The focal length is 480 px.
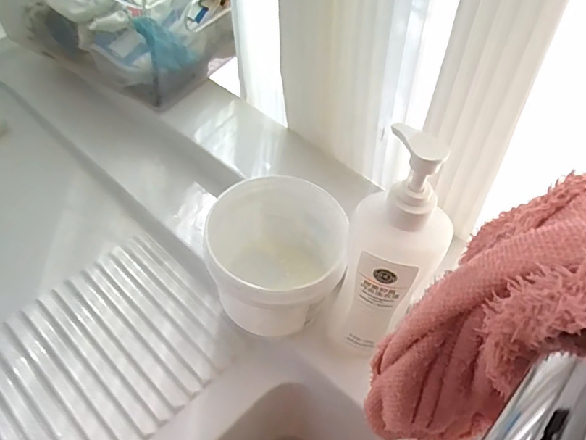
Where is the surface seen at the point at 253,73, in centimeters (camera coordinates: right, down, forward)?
(-5.1, -18.7, 60.7)

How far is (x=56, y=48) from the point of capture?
0.628 metres

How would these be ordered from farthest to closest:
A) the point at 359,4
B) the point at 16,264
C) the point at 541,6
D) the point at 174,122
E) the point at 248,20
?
the point at 16,264 → the point at 174,122 → the point at 248,20 → the point at 359,4 → the point at 541,6

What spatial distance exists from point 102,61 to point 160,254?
254 mm

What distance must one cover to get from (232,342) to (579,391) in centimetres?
37.0

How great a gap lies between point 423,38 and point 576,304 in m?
0.302

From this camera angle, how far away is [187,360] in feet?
1.487

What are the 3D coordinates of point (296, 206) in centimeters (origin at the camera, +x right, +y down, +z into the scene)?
(0.3, -1.3, 46.6)

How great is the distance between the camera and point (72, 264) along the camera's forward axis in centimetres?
50.6

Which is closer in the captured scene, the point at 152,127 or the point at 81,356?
the point at 81,356

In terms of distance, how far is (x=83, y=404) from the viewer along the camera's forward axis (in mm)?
422

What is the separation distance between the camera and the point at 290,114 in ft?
1.857

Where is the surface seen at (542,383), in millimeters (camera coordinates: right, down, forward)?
(67, 44, 138)

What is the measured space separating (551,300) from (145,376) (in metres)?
0.386

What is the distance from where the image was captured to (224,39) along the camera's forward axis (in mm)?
638

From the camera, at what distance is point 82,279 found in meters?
0.501

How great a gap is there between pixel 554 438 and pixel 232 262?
14.97 inches

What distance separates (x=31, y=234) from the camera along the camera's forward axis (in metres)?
0.952

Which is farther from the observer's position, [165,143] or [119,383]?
[165,143]

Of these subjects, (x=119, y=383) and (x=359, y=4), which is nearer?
(x=359, y=4)

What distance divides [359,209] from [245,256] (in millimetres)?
184

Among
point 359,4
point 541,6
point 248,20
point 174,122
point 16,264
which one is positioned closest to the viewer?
point 541,6

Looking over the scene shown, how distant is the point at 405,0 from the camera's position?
0.355m
